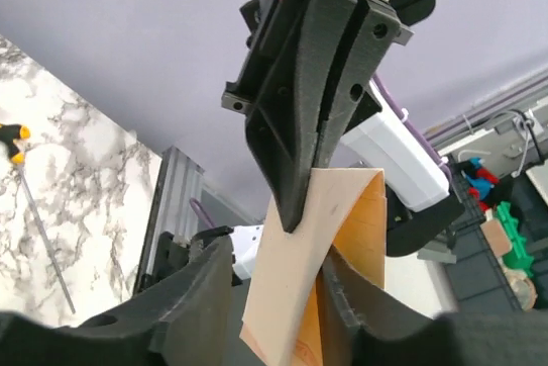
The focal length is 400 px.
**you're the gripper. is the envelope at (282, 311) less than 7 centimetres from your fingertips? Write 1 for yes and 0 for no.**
1

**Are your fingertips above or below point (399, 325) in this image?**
above

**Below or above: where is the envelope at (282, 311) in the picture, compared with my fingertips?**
below

